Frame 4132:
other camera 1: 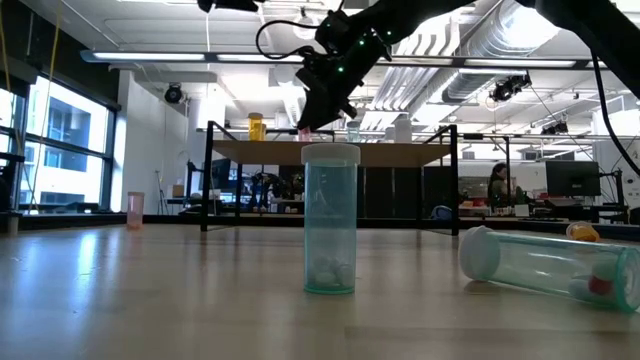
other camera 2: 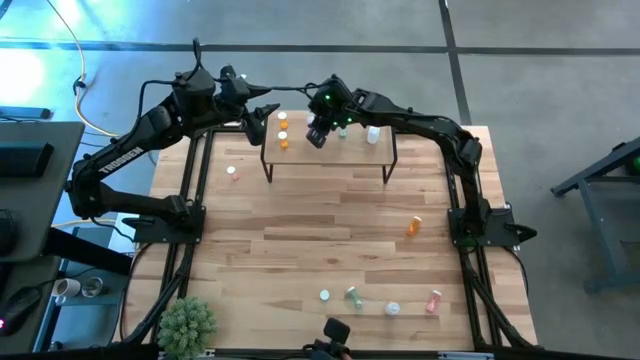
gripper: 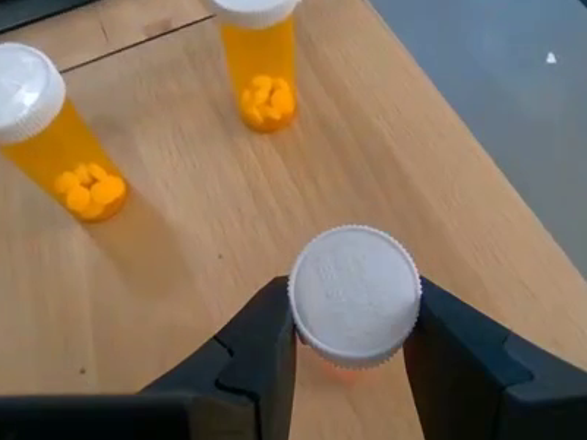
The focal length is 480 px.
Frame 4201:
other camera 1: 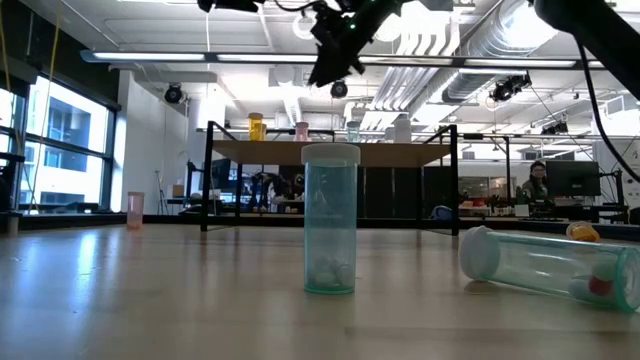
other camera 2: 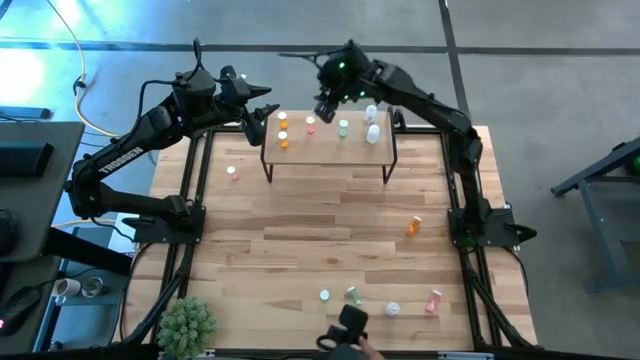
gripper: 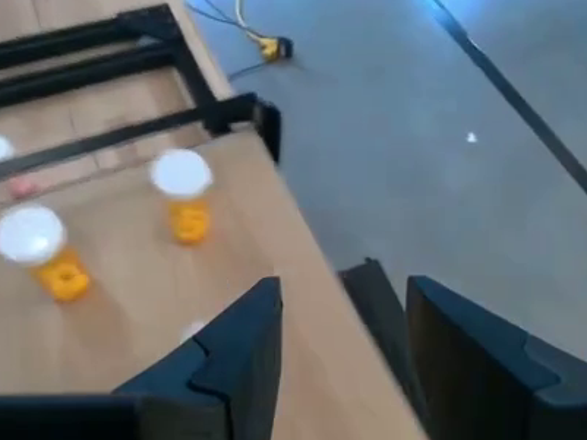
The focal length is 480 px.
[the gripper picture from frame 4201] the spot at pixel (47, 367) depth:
23.6 centimeters
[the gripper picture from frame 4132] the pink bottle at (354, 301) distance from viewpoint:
8.8 centimeters
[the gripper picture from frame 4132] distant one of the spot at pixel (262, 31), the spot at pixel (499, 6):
the spot at pixel (499, 6)
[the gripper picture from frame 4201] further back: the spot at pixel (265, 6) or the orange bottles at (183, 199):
the spot at pixel (265, 6)
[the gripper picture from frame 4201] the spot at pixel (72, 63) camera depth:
49.8 centimeters
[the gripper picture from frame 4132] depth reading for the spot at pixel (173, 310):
15.2 centimeters
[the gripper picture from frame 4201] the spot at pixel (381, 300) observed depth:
79.4 centimeters
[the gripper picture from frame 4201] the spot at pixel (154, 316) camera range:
25.1 centimeters
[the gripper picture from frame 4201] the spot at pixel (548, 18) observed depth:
202.3 centimeters
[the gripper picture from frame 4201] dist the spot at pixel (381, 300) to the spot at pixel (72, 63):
56.7 centimeters
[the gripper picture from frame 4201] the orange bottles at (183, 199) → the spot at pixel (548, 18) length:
231.6 centimeters
